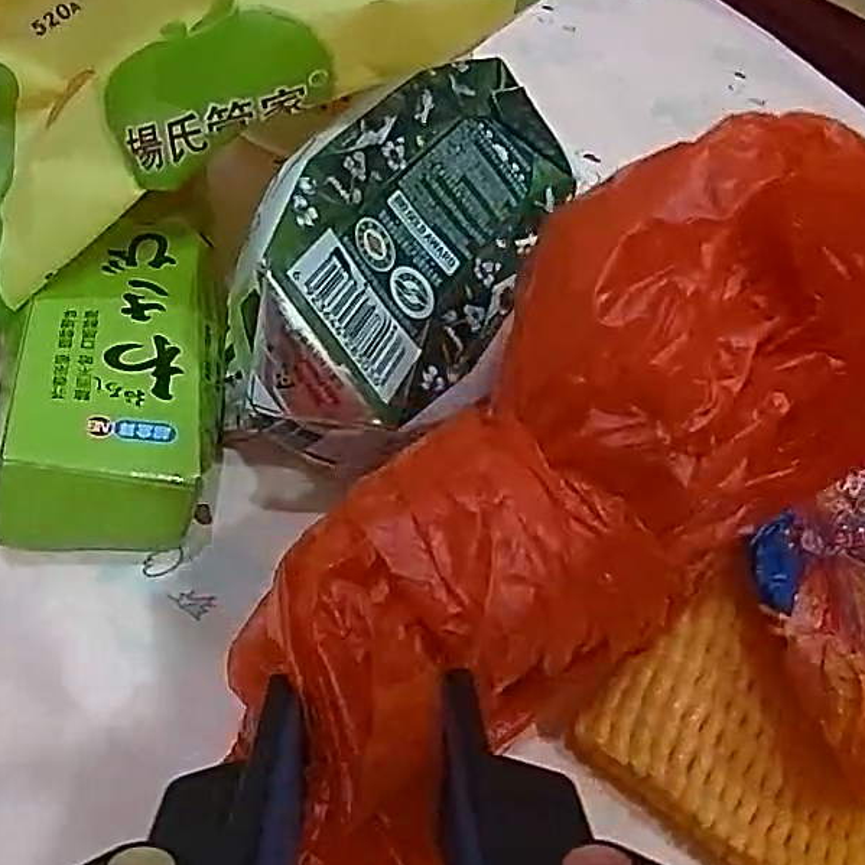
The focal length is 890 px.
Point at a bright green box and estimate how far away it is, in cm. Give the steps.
Position in the image: (113, 399)
Endpoints: (11, 380), (213, 388)
Apparent size = √((213 - 11)² + (388 - 380)²) = 202 px
Real size ≈ 4.3 cm
Depth = focal length × real size / apparent size = 890 × 4.3 / 202 = 18.9 cm
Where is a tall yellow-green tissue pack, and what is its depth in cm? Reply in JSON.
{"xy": [221, 9], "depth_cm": 15.4}
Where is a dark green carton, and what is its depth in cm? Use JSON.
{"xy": [409, 254], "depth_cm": 19.0}
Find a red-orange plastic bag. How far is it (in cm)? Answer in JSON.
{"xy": [669, 428], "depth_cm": 12.4}
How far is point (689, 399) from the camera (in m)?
0.12
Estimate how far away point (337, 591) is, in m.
0.12
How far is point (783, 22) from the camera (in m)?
0.48
